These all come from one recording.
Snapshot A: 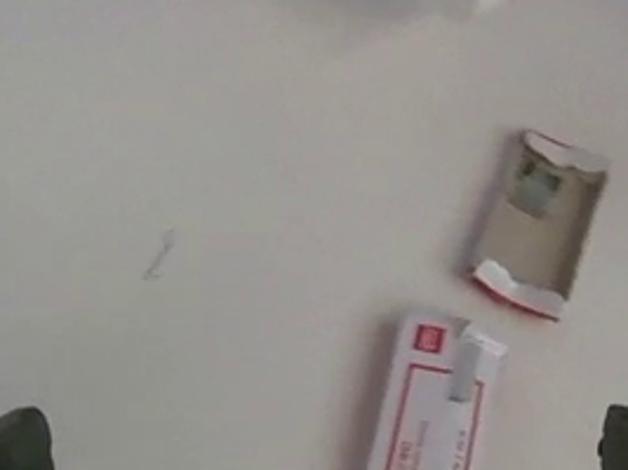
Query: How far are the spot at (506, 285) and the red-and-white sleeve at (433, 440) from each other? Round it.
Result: Around 3 in
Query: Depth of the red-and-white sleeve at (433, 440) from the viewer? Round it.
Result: Around 13 in
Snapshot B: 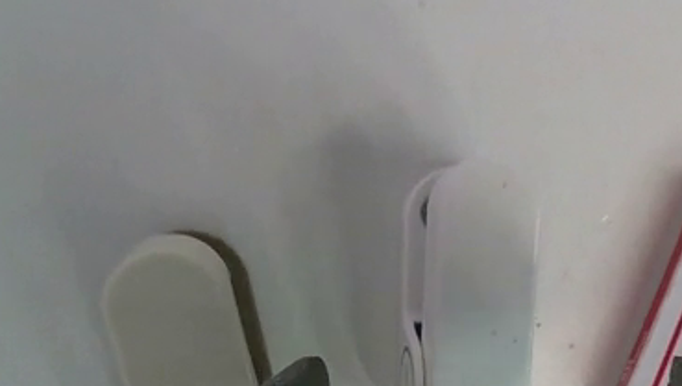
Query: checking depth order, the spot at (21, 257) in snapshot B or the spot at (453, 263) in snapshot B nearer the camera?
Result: The spot at (453, 263) in snapshot B
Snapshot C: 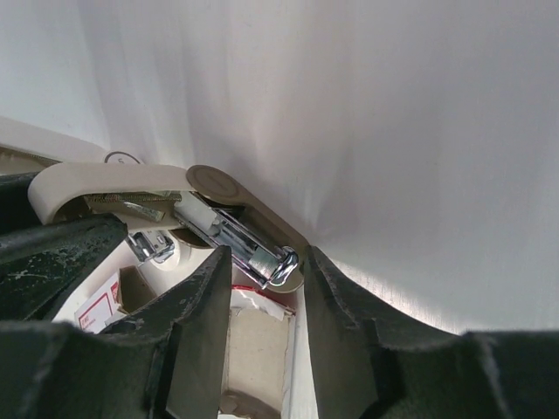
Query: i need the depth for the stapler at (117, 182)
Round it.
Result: Around 5 in
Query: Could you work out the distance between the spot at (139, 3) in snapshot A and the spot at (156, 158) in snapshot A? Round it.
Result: Around 3 in
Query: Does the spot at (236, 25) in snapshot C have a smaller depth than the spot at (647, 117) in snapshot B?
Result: Yes
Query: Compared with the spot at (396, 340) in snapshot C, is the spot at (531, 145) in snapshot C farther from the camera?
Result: Yes
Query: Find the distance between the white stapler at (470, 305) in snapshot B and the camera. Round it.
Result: Around 7 in
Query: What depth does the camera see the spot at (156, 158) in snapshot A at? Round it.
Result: Around 15 in
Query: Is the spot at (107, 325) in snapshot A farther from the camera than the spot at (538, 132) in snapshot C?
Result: Yes
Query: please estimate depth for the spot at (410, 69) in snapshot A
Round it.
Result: Around 17 in
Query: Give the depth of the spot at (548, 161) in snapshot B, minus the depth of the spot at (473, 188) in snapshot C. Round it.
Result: 3 in
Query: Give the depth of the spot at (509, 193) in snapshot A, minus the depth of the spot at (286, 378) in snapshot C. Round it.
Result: 9 in
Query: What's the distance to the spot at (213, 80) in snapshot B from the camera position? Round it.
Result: Around 8 in
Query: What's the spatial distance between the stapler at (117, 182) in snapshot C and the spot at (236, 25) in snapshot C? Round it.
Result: Around 3 in
